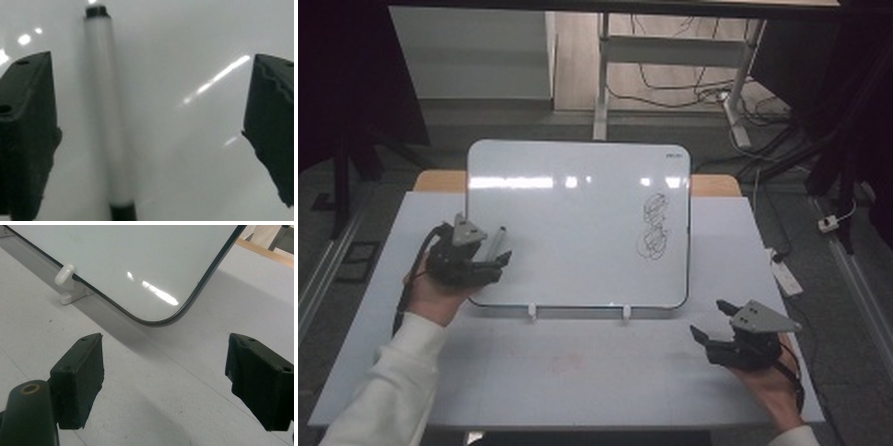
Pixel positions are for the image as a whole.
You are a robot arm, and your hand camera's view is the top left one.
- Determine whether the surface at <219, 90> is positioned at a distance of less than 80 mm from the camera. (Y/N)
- N
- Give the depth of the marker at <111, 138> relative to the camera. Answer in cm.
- 14.1 cm
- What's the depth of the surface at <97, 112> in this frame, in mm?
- 142 mm
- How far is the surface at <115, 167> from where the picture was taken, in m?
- 0.142 m
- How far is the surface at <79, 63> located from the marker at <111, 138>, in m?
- 0.032 m
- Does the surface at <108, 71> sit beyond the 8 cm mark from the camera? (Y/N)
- Y
